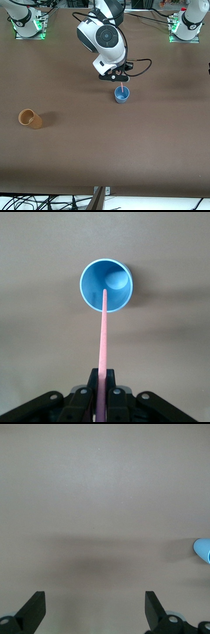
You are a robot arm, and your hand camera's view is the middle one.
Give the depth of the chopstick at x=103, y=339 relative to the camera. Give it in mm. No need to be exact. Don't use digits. one hundred seventy-eight millimetres
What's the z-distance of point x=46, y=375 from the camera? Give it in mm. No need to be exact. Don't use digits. four hundred eighty-five millimetres
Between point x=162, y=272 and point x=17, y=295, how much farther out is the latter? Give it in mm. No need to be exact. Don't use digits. ninety millimetres
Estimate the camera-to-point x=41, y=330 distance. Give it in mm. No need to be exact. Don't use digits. four hundred thirty-three millimetres
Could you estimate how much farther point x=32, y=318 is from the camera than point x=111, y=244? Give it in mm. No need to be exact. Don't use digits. one hundred millimetres
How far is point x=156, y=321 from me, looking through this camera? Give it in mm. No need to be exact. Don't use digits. three hundred sixty millimetres
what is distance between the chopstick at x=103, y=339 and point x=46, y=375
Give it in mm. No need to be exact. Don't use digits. three hundred seventy-six millimetres
